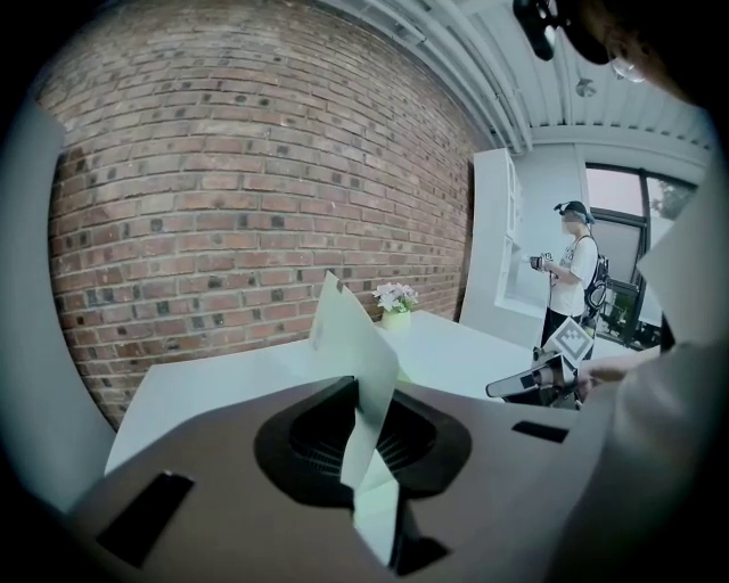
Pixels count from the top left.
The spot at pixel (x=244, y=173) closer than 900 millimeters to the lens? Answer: yes
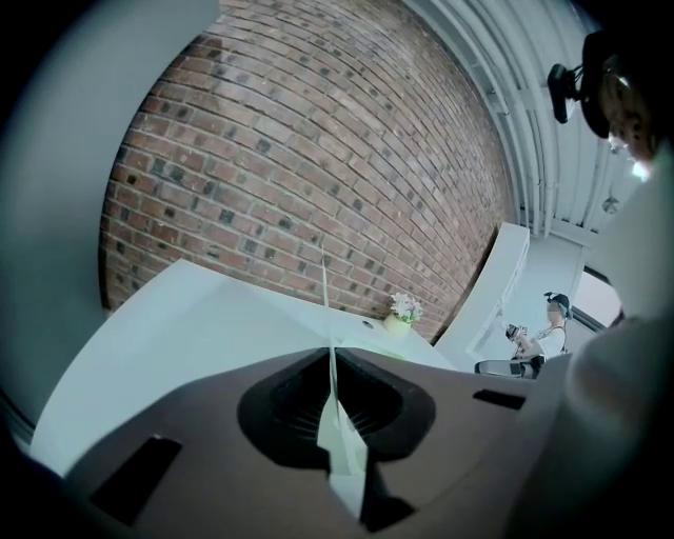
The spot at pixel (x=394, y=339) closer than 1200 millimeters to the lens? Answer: yes
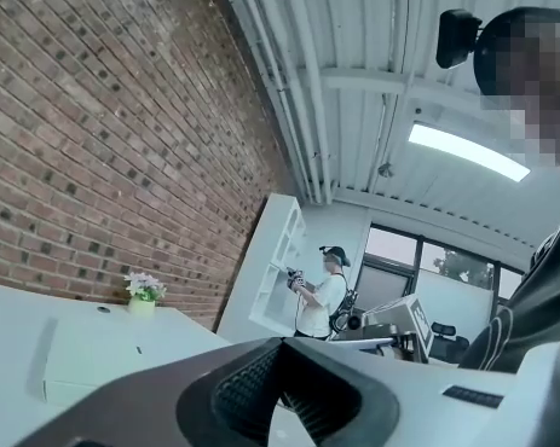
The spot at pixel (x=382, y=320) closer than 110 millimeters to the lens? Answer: no
